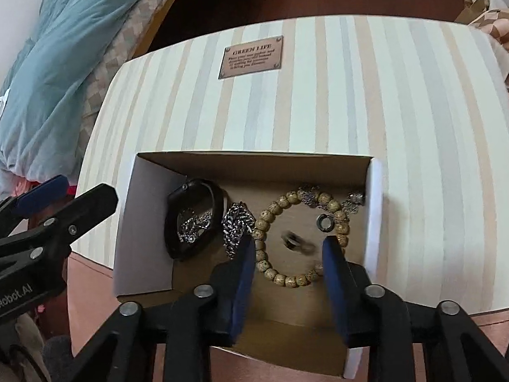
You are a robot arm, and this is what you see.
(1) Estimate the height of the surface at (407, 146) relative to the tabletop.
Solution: Its height is 0.000 metres.
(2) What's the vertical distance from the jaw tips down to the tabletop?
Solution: The drop is 0.067 metres.
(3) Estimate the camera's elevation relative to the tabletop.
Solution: It's 0.197 metres up.
